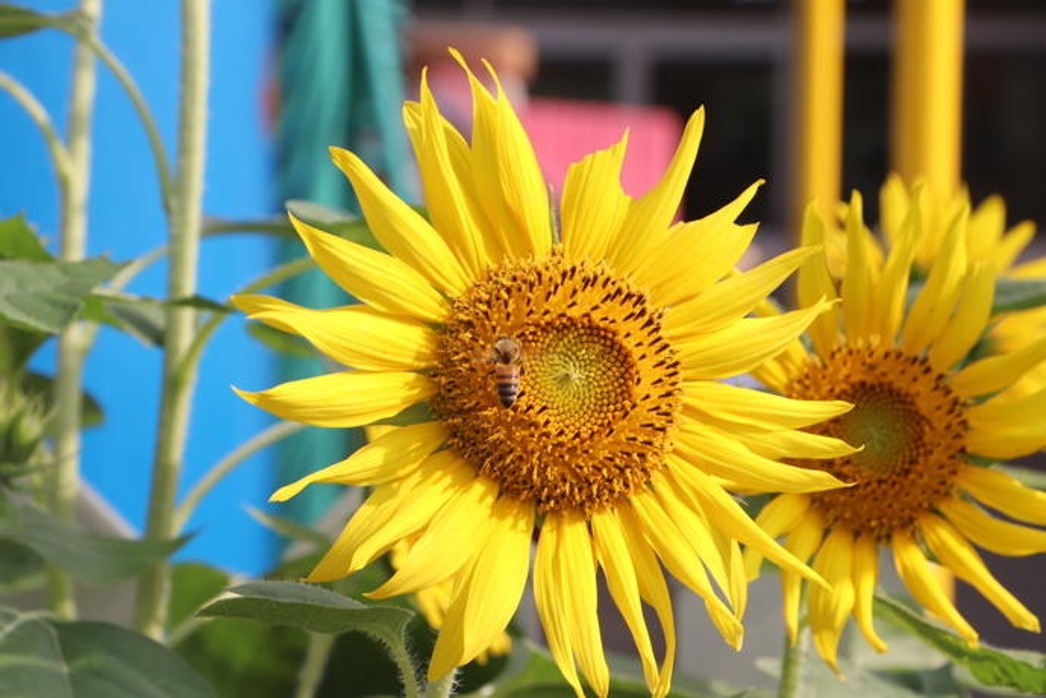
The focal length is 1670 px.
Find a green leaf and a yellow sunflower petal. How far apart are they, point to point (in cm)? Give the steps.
Green leaf: pixel (311, 610), depth ≈ 28.5 cm
Yellow sunflower petal: pixel (507, 173), depth ≈ 30.8 cm
Offset in the image plane ≈ 8.4 cm
Depth offset = 30.8 - 28.5 = 2.3 cm
Straight-line distance = sqrt(offset in the image plane^2 + depth offset^2) = sqrt(8.4^2 + 2.3^2) = 8.7 cm
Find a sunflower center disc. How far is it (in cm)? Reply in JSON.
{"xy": [560, 383], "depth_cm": 32.8}
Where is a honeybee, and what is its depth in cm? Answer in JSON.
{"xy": [507, 367], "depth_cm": 30.8}
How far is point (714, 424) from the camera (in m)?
0.316
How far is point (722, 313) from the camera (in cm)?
31.2
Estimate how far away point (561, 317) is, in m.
0.325
